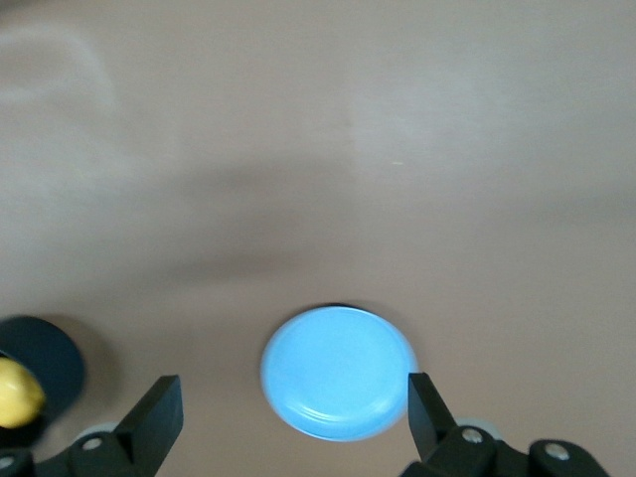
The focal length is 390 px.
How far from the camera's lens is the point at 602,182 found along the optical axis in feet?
1.501

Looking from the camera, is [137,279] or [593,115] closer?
[593,115]

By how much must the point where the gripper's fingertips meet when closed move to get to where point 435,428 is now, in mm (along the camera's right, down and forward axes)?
(45, -4, -51)

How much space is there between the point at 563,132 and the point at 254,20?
1.252 ft

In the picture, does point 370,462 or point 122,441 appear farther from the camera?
point 370,462

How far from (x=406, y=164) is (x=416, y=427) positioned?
1.220 ft

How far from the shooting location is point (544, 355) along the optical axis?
51.0 centimetres

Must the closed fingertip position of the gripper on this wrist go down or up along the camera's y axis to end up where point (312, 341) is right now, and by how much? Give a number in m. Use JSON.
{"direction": "down", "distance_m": 0.075}

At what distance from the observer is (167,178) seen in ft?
1.571

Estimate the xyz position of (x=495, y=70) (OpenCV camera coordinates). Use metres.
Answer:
(0.200, -0.194, 0.436)

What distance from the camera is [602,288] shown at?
486mm

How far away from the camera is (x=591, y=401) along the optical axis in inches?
20.56

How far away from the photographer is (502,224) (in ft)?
1.555

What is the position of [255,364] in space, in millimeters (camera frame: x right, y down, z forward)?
(-89, 172, 531)

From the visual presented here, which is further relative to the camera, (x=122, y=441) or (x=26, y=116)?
(x=26, y=116)

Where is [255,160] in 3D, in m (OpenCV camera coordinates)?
(-0.079, -0.097, 0.470)

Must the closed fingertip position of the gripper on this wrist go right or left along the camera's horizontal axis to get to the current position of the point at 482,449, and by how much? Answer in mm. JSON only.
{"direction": "right", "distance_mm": 52}

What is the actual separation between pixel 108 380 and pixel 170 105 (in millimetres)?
392

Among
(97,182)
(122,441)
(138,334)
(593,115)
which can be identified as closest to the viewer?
(122,441)

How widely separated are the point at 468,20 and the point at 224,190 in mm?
344

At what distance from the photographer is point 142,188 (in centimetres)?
48.3

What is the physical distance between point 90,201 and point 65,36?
19.4cm

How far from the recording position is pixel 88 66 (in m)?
0.453

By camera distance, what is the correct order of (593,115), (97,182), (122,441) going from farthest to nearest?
(97,182), (593,115), (122,441)

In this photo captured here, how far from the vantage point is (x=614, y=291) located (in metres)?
0.487

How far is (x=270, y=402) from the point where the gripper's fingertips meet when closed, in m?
0.421

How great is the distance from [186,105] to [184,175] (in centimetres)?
8.3
